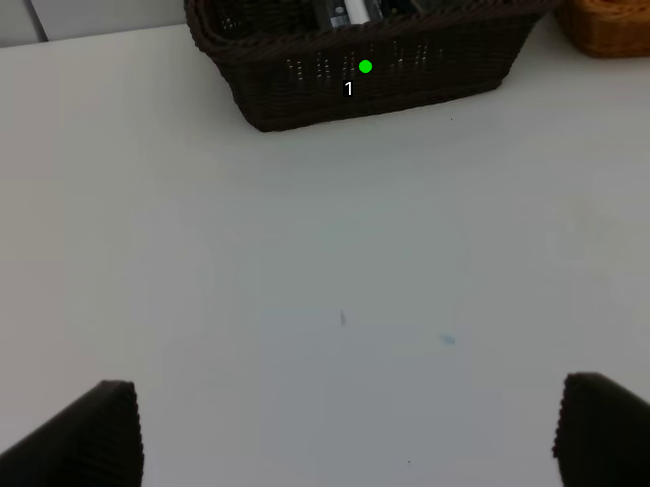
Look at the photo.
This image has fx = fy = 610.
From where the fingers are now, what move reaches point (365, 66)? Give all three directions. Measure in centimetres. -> right 2.7, up 1.5, forward 41.0
